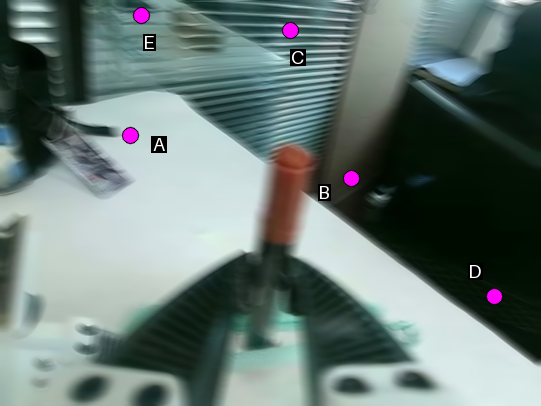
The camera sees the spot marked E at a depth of 711 mm.
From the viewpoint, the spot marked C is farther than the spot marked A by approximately 389 mm.
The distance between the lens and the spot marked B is 1859 mm.
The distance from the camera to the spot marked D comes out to 691 mm.
